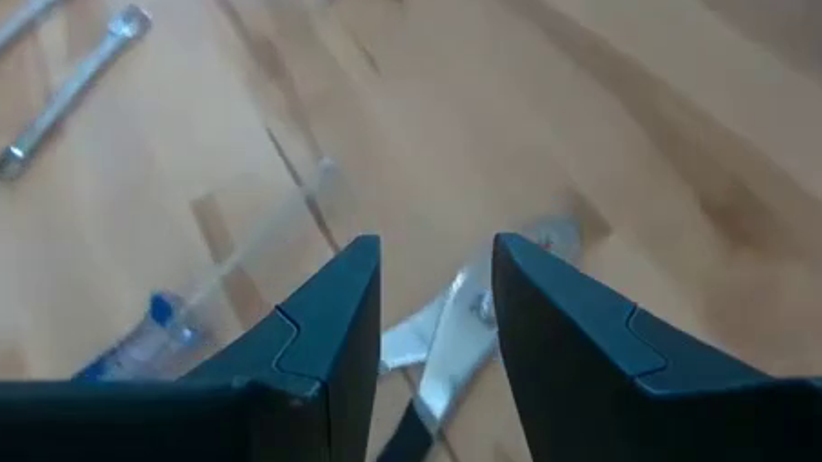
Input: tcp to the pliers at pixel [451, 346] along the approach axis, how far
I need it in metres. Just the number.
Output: 0.065
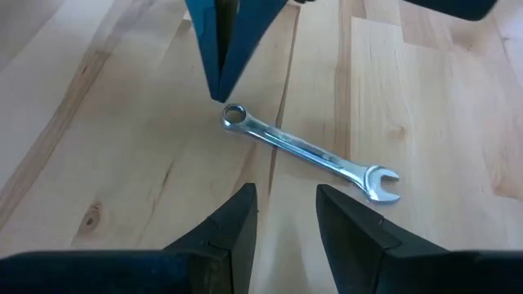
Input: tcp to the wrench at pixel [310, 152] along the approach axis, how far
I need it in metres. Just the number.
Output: 0.048
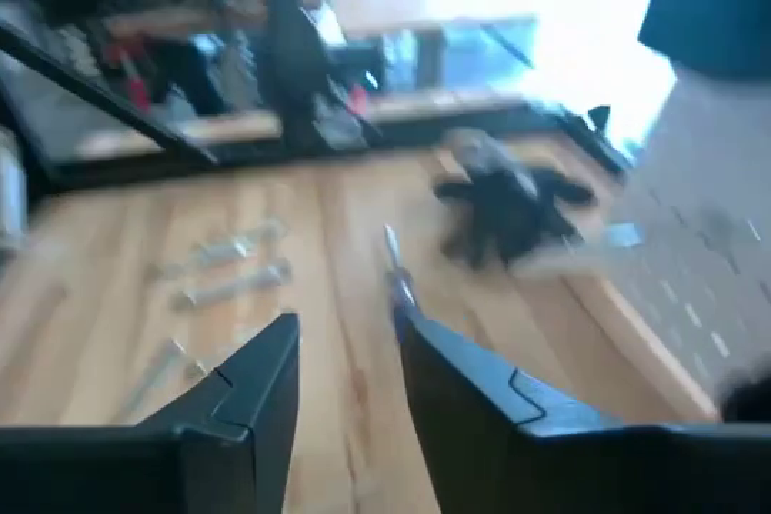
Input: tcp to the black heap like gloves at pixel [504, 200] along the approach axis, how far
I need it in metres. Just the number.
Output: 0.376
